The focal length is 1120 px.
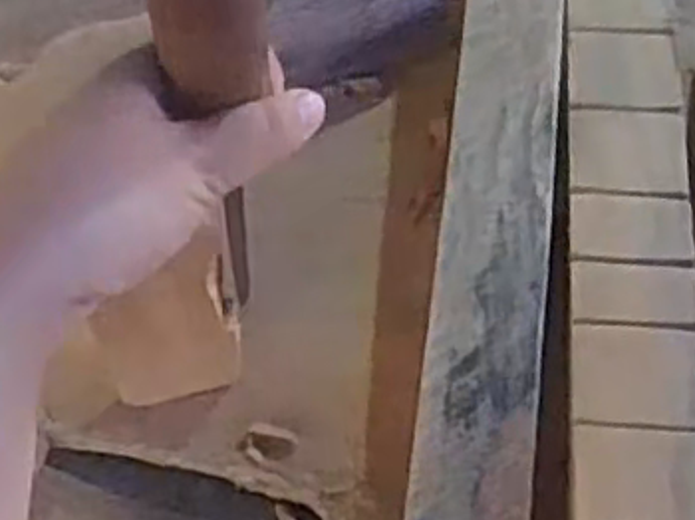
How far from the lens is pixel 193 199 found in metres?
0.327

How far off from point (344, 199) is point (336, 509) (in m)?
0.181

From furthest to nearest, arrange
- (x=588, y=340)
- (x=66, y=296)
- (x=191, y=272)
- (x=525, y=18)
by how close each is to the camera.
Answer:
(x=525, y=18), (x=588, y=340), (x=191, y=272), (x=66, y=296)

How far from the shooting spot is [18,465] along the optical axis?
0.304 metres

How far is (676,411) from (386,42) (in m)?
0.250

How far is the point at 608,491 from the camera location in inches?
17.73

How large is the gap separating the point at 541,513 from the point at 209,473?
0.146 m

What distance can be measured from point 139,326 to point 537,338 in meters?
0.170

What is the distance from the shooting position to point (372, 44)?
23.40 inches

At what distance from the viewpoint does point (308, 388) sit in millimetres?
519

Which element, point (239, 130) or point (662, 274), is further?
point (662, 274)

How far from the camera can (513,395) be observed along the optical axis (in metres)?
0.479

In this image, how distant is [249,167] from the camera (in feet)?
1.091

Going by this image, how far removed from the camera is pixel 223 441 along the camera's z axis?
506 millimetres

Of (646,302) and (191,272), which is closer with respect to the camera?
(191,272)

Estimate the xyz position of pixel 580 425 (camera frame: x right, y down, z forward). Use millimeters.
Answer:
(98, 69, 470)

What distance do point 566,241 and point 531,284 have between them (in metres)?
0.031

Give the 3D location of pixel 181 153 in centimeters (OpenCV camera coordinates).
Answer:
(-4.7, -3.0, 32.3)

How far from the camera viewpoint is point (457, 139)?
0.549 m

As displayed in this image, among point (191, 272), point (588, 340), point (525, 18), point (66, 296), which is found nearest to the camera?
point (66, 296)

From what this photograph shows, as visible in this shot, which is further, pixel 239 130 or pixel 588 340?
pixel 588 340

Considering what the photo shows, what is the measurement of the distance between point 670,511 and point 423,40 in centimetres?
27.8

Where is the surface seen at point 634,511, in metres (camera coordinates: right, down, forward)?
(0.113, 0.099, 0.443)
